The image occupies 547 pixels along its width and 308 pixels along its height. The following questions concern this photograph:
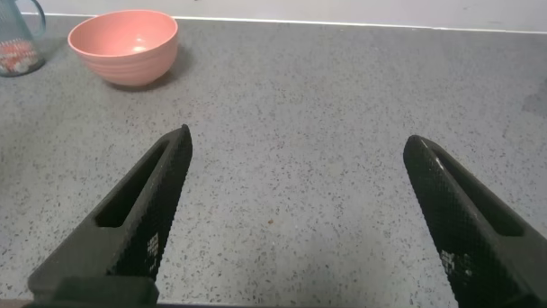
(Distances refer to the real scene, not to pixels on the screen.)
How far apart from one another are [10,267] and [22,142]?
17.5cm

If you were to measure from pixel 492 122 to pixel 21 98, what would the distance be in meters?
0.670

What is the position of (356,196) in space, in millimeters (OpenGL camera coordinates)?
(89, -46, -311)

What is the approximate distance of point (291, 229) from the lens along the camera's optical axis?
0.931 ft

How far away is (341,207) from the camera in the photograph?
30.2 cm

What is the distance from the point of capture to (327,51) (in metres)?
0.523

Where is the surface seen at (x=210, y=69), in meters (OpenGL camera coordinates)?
(-0.102, 0.137, -0.477)

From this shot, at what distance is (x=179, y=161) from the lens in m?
0.110

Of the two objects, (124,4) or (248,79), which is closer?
(248,79)

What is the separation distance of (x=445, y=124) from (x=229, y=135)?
11.38 inches

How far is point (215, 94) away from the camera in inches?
16.95

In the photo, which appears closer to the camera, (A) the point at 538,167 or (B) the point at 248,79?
(A) the point at 538,167

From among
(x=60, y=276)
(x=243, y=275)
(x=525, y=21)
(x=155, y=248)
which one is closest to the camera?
(x=60, y=276)

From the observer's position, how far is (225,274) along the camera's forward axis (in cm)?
25.3

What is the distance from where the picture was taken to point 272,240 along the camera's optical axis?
275mm

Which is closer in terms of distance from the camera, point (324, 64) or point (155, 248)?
point (155, 248)

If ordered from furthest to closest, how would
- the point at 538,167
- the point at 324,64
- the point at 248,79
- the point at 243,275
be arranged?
the point at 324,64 → the point at 248,79 → the point at 538,167 → the point at 243,275

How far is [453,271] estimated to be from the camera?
87 millimetres

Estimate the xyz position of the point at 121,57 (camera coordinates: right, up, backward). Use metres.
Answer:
(-0.193, 0.123, -0.368)

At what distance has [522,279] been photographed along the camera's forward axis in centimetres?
6.3

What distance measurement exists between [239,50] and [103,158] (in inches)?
11.61

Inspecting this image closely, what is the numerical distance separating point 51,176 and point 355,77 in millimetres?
433

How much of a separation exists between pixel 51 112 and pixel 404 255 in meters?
0.474
